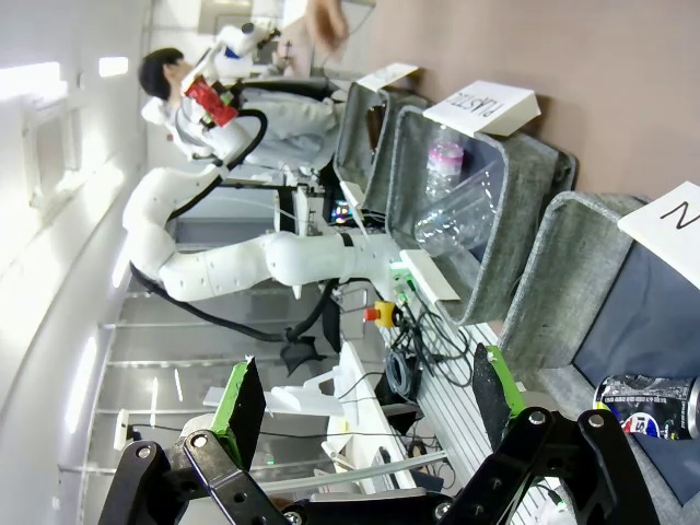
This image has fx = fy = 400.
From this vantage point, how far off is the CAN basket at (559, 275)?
35.2 cm.
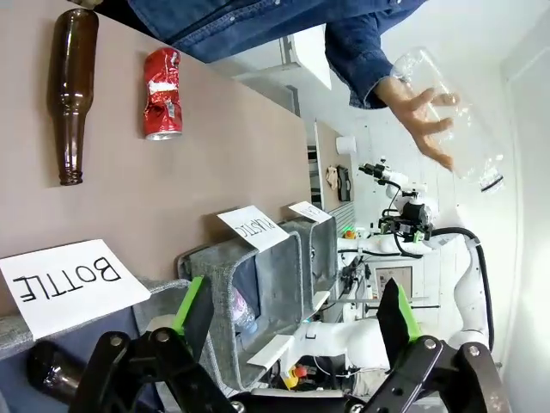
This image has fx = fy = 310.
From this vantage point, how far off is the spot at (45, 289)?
21.4 cm.
